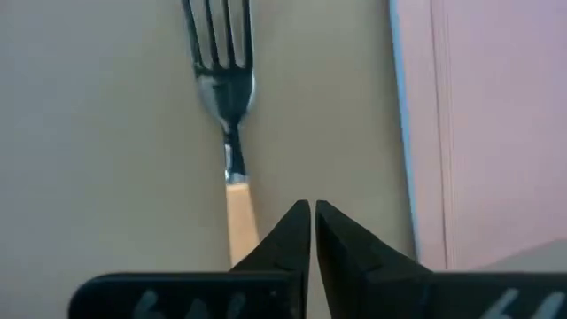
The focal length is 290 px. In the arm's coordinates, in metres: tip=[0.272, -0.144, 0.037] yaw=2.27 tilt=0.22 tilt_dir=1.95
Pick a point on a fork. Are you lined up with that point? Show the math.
Fork: at (225, 81)
Spot straight below the gripper: (287, 164)
Offset right in the picture ≈ -0.029 m
Offset up in the picture ≈ 0.044 m
Picture right, in the arm's axes = (cos(yaw), sin(yaw)) = (cos(2.27), sin(2.27)) = (-0.644, 0.765)
Picture up, in the arm's axes = (-sin(yaw), cos(yaw)) = (-0.765, -0.644)
Move = offset right × picture right + offset up × picture up = -0.029 × (-0.644, 0.765) + 0.044 × (-0.765, -0.644) = (-0.015, -0.051) m
Goal = tip + move = (0.272, -0.144) + (-0.015, -0.051) = (0.257, -0.195) m
Distance to move = √((-0.015)² + (-0.051)²) = 0.053 m
Lined up (within 0.02 m)? 0.053 ≥ 0.02, so no
